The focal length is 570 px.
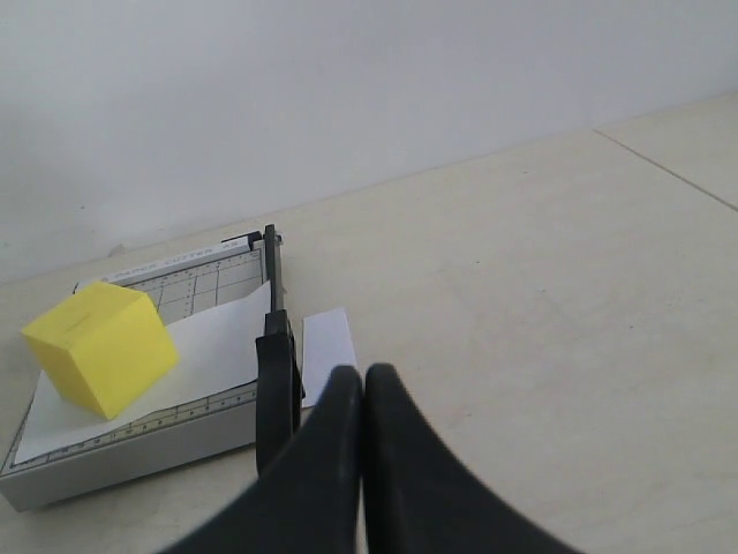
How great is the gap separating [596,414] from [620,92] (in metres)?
0.475

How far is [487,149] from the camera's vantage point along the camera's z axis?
0.694m

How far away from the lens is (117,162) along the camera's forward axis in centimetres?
62.9

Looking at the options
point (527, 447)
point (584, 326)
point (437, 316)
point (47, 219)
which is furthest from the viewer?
point (47, 219)

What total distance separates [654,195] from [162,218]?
1.725 feet

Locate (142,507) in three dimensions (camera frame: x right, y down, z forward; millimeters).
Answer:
(-136, 162, 355)

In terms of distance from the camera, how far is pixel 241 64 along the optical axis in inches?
23.53

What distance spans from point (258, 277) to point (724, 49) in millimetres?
607

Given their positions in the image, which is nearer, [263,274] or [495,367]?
[495,367]

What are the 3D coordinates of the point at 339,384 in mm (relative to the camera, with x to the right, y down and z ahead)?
(-4, 26, 106)

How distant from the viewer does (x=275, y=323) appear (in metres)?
0.374

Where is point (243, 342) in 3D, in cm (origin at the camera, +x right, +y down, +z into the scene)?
(-8.6, 7.0, 41.2)

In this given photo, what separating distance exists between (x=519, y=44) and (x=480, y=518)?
0.643 metres

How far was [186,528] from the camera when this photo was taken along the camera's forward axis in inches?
13.24

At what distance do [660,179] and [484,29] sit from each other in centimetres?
23.9

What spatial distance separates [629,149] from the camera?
62.9 cm

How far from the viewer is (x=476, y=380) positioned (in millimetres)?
386

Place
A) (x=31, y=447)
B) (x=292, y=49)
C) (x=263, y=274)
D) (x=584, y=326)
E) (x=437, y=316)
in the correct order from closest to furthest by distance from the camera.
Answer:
(x=31, y=447)
(x=584, y=326)
(x=437, y=316)
(x=263, y=274)
(x=292, y=49)

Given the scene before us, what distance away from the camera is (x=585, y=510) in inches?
11.59

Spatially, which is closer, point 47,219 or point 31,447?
point 31,447

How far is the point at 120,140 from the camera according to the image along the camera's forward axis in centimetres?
61.8

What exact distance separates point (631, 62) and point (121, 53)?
0.561 m

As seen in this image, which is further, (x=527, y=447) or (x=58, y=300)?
(x=58, y=300)
